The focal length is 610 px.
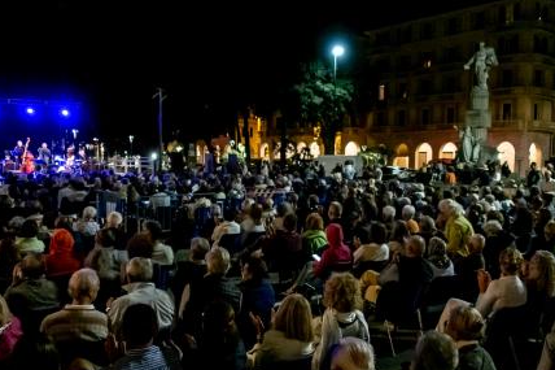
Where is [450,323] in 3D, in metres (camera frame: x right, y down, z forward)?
(1.22, 0.98, 4.18)

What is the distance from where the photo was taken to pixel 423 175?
26020mm

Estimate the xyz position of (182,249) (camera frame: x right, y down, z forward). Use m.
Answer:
(-1.69, 1.16, 10.83)

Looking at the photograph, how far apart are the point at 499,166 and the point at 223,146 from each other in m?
47.4

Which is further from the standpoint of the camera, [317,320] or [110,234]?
[110,234]

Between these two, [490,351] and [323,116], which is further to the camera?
[323,116]

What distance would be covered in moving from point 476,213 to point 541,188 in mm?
8478

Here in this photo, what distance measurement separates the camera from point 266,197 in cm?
1300

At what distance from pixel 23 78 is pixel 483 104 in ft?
82.7

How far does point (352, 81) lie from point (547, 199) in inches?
1639

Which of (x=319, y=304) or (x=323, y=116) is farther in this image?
(x=323, y=116)

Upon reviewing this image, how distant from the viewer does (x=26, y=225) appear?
8.21 metres

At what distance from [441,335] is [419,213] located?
815cm

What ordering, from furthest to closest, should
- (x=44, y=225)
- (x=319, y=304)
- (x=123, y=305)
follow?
(x=44, y=225), (x=319, y=304), (x=123, y=305)

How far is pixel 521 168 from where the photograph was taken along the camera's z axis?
171 feet

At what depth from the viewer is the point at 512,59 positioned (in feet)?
172

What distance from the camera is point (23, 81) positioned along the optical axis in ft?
117

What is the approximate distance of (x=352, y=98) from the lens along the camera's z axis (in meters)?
52.3

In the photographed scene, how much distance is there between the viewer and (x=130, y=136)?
4873cm

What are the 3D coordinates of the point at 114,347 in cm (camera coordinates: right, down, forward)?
(-108, 108, 405)

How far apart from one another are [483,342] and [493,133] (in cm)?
5148

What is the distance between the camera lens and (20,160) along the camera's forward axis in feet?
108

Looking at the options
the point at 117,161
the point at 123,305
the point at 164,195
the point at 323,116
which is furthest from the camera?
the point at 323,116
